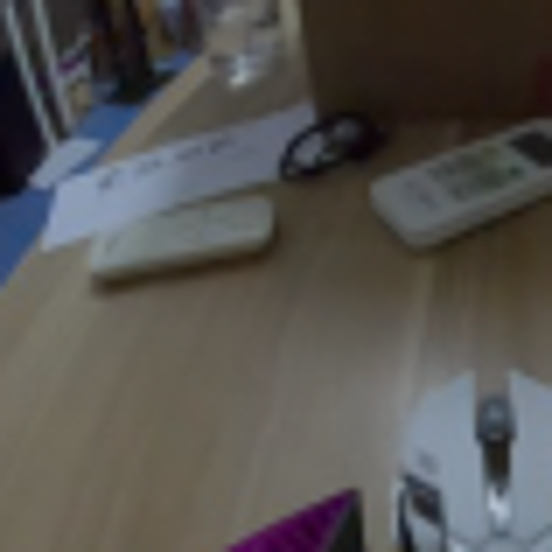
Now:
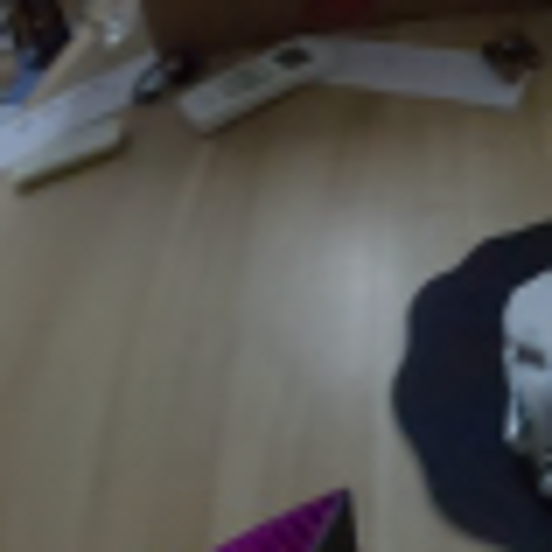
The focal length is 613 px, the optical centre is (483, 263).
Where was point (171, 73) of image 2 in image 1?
[342, 143]
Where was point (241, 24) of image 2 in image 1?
[448, 89]
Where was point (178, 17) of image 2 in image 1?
[358, 65]
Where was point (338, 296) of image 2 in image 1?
out of view
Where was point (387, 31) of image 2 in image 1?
out of view
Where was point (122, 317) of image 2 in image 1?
out of view
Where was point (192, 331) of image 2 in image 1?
out of view
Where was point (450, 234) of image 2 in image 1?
out of view
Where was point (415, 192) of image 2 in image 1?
out of view
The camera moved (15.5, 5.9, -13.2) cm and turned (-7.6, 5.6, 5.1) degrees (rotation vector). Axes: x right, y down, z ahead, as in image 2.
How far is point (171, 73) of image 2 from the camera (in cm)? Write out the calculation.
In image 1: (342, 143)
Lens distortion: too large to triangulate
Depth by eye ≈ 49.4 cm
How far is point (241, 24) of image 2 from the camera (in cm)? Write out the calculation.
In image 1: (448, 89)
Lens distortion: too large to triangulate
Depth by eye ≈ 51.7 cm
